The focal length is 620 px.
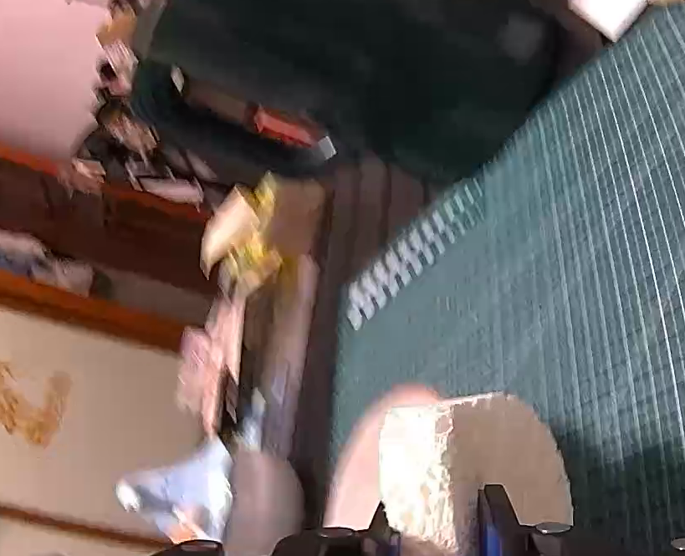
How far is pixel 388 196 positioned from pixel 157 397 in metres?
1.666

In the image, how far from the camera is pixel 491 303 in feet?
1.079

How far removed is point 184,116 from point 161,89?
0.093 feet

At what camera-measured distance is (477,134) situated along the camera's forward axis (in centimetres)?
36.1

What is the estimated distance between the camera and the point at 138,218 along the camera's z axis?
2687mm

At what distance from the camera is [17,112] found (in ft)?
8.023

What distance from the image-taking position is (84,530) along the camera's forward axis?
1.628m

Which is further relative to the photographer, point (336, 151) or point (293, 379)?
point (293, 379)

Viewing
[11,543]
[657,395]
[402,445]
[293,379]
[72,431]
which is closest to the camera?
[402,445]

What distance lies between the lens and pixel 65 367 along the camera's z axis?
188.7 centimetres

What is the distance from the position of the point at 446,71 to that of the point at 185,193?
2245 mm

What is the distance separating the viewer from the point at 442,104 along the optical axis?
1.159 ft

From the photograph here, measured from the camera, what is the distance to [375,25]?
0.329m

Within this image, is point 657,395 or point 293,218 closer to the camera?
point 657,395

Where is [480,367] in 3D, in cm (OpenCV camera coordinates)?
(7.3, 4.7, 32.1)

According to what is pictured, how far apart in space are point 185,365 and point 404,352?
299 mm

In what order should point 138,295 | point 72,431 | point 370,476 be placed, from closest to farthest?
point 370,476 → point 72,431 → point 138,295

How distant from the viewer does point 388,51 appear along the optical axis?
1.106 feet

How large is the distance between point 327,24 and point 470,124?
0.103m

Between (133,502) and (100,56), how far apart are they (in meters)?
2.270

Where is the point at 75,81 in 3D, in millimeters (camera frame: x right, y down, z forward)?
(-1132, -836, 2352)

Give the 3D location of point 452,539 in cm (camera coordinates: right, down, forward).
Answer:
(2.0, 4.9, 10.9)

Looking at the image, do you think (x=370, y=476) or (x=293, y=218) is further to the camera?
(x=293, y=218)
